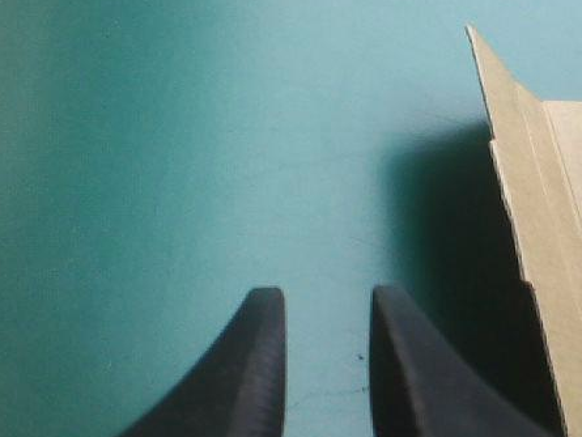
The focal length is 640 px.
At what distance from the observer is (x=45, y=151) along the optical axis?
0.281 m

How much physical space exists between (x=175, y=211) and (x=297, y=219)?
0.175 feet

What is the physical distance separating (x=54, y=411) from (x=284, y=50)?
0.190 meters

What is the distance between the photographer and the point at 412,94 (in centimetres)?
32.7

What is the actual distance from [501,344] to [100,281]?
6.80 inches

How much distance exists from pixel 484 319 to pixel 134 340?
15.0 cm

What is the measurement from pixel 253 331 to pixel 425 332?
26mm

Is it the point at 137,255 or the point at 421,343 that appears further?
the point at 137,255

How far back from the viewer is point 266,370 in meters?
0.094

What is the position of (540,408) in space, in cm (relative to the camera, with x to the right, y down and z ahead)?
(10.7, 8.1, 28.1)

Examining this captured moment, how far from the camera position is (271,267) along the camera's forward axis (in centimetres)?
28.2

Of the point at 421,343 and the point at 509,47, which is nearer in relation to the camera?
the point at 421,343

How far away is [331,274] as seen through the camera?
0.937ft

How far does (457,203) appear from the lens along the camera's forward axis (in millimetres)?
309

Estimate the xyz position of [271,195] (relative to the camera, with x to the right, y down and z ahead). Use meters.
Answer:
(-0.009, -0.010, 0.293)

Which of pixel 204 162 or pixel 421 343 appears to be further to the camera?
pixel 204 162

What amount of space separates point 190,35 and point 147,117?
5.0cm

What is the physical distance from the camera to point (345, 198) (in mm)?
300

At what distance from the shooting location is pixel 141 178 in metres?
0.285

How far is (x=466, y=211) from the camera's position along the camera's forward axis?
309 millimetres

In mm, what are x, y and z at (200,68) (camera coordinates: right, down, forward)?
(-43, -72, 309)
